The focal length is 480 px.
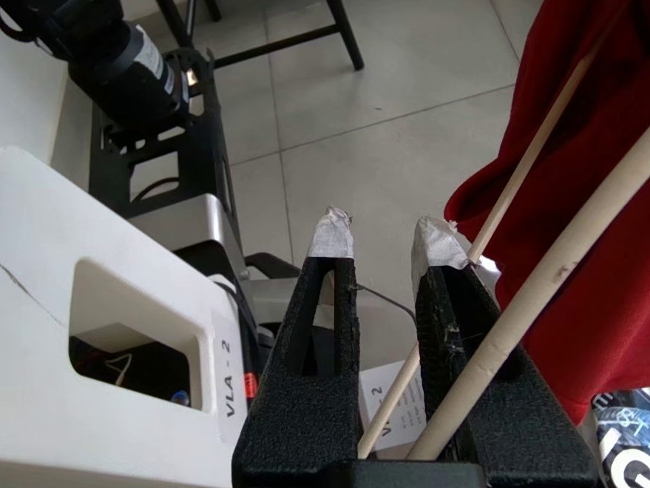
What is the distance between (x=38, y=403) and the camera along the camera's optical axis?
20.2 centimetres

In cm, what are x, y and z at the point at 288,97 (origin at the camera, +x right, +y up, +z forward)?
(-9.9, 40.1, 131.5)

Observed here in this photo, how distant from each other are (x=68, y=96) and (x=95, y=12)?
124.5cm

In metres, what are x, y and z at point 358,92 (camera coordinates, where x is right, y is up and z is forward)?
(0.088, 0.395, 1.245)

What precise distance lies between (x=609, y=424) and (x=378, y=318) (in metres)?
0.31

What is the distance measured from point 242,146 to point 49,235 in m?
1.08

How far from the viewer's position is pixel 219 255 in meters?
0.45

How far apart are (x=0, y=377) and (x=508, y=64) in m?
1.21

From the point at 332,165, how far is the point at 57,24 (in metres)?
0.79

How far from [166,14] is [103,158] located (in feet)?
2.39

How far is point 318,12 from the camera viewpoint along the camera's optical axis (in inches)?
56.70

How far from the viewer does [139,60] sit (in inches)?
19.12

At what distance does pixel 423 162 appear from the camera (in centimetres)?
108.9

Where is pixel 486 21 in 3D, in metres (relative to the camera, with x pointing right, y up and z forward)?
(0.422, 0.579, 1.225)

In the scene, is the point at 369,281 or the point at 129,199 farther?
the point at 369,281

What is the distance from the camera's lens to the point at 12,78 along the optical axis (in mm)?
1299

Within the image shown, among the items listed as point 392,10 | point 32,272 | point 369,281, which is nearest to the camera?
point 32,272

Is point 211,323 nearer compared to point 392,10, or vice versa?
point 211,323

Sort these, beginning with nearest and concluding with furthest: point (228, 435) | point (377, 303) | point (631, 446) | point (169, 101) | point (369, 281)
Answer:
point (228, 435)
point (631, 446)
point (169, 101)
point (377, 303)
point (369, 281)

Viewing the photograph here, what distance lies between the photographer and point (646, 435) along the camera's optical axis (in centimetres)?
44.5

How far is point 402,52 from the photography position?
4.136 feet

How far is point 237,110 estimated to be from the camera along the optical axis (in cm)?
134.9

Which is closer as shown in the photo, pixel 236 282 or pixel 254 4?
pixel 236 282
